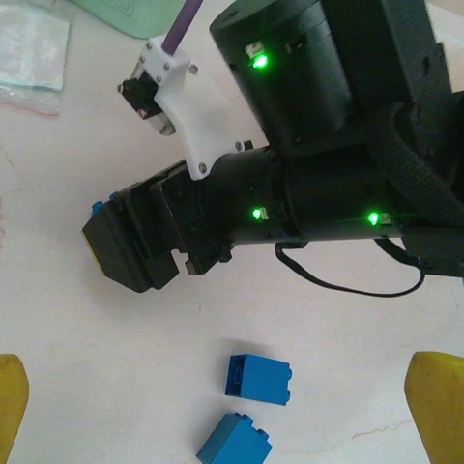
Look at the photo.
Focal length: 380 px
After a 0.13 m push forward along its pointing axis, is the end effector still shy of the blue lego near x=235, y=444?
No

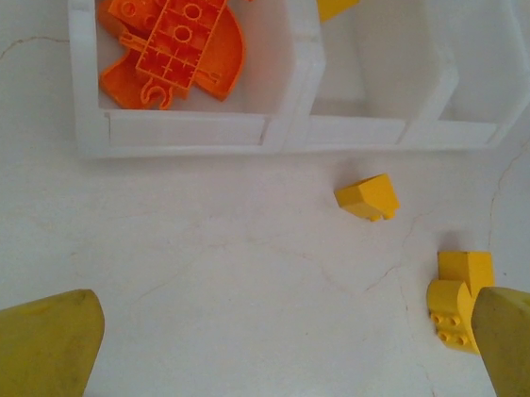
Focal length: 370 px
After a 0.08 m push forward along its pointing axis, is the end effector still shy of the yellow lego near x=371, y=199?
Yes

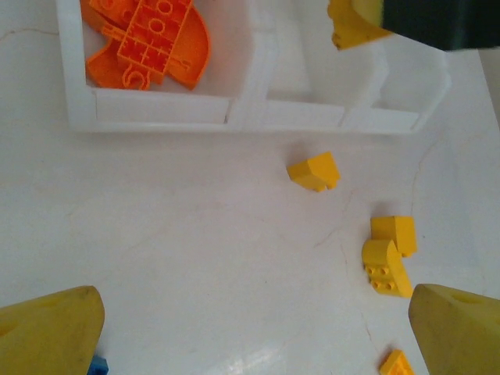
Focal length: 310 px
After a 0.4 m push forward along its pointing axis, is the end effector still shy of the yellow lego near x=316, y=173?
No

